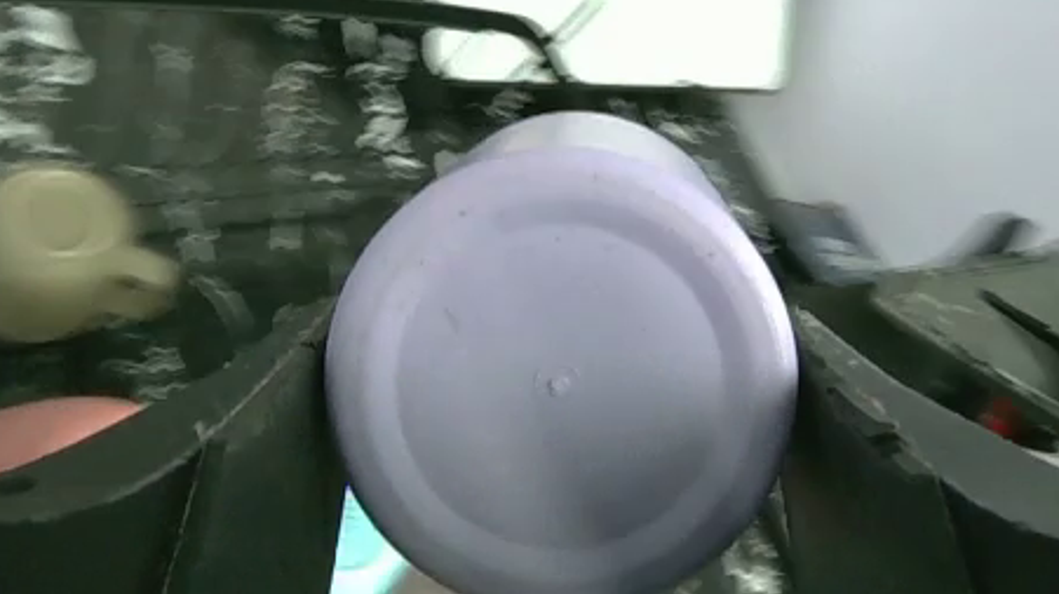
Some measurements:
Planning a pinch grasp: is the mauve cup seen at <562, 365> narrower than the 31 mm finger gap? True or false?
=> False.
